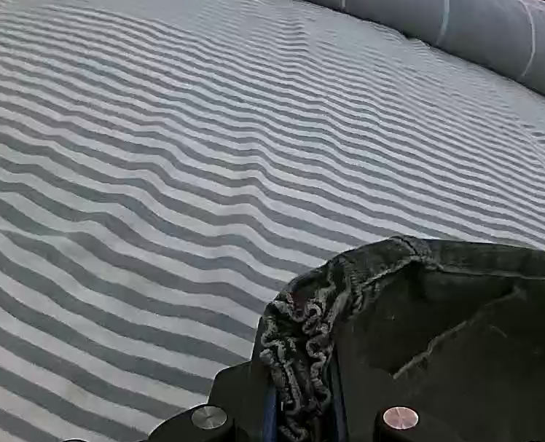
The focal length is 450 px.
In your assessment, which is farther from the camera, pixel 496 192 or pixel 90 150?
pixel 496 192

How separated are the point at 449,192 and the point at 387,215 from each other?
0.304ft

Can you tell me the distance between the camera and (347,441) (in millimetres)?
71

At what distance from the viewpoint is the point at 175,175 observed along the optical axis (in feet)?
0.941

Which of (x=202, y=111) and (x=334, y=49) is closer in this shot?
(x=202, y=111)

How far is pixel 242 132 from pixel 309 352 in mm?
272

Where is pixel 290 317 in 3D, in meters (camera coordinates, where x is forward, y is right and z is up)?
(0.102, 0.004, -0.022)

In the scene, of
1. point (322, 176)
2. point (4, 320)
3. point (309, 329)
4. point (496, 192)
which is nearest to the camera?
point (309, 329)

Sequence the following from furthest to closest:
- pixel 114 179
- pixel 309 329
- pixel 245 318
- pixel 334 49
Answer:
pixel 334 49 → pixel 114 179 → pixel 245 318 → pixel 309 329

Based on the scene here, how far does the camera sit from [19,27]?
38.5cm

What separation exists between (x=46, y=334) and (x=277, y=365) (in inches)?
5.58

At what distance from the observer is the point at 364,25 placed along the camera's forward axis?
0.709 meters

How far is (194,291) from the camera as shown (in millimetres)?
227

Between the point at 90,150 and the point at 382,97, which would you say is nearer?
the point at 90,150

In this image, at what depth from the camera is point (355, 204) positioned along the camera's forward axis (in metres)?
0.319

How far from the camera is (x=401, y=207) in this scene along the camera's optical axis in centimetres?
33.5

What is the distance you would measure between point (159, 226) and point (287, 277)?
0.078m

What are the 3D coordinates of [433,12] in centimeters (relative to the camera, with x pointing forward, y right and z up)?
(71.7, 28.8, 38.0)

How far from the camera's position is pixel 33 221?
22.6 centimetres

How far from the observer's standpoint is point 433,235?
320 millimetres

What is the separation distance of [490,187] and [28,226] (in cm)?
39.7

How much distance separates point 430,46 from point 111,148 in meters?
0.673

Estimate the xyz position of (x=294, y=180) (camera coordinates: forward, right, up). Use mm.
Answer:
(318, 16, 28)
